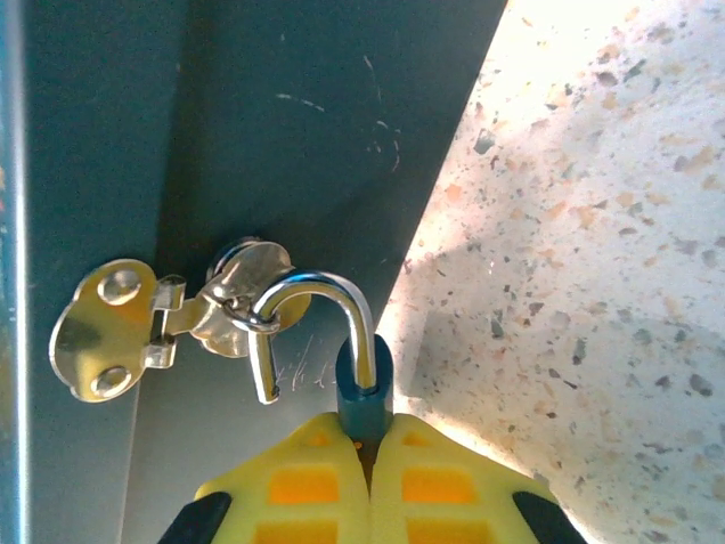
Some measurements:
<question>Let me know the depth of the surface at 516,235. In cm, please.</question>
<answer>8.5 centimetres.</answer>
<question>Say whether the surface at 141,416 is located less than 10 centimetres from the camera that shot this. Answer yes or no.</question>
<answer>Yes.</answer>
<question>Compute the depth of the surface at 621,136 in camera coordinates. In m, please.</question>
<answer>0.072 metres.</answer>
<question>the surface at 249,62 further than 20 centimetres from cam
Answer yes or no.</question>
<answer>No.</answer>
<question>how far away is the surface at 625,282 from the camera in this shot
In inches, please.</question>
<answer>2.9 inches.</answer>
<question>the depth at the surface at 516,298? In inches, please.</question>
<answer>3.4 inches.</answer>
